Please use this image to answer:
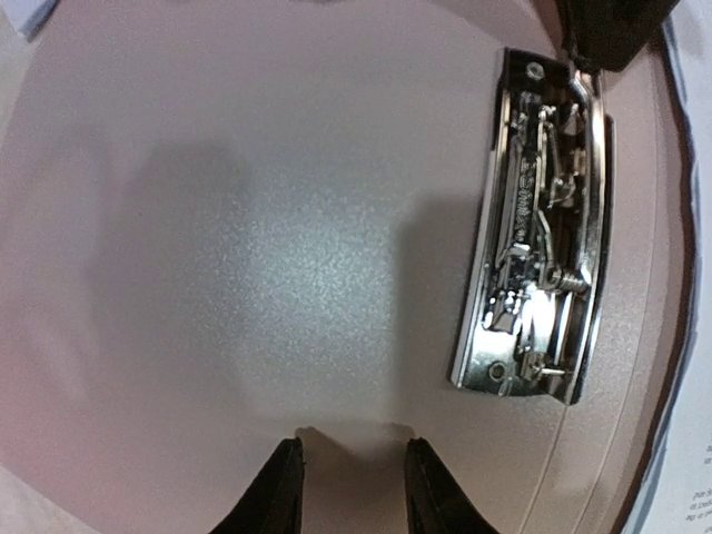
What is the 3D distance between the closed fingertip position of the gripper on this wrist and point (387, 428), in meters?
0.01

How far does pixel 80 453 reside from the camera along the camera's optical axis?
0.355ft

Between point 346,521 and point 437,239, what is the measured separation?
88 millimetres

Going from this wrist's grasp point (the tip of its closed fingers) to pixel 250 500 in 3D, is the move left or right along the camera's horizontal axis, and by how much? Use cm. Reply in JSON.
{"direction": "left", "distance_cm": 2.1}

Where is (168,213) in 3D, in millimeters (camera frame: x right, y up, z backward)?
(-57, 15, -107)

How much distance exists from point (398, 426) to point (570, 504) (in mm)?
65

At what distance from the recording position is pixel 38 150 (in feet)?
0.38

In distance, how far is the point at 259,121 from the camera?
0.344 feet

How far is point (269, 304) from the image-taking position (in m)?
0.10

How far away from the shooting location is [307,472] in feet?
0.32

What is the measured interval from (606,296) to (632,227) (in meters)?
0.02

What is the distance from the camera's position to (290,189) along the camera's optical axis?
0.10 m

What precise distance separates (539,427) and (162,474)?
0.397ft

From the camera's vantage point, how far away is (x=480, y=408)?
94mm

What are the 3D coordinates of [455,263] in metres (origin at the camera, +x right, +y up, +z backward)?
(0.027, 0.000, -0.097)

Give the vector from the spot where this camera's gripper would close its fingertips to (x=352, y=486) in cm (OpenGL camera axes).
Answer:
(-0.1, -1.3, -0.5)

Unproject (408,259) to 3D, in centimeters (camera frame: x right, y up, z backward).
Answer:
(1.5, 0.0, -9.8)

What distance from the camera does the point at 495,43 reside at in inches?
3.87

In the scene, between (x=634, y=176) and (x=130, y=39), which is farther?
(x=130, y=39)

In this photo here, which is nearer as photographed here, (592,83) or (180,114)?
(592,83)

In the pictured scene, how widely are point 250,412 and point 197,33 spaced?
0.13m

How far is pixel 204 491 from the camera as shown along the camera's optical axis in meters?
0.10

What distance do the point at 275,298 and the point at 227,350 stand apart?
2.1 centimetres

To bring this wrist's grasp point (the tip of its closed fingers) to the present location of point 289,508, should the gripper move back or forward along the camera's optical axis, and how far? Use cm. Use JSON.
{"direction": "back", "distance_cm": 1.8}
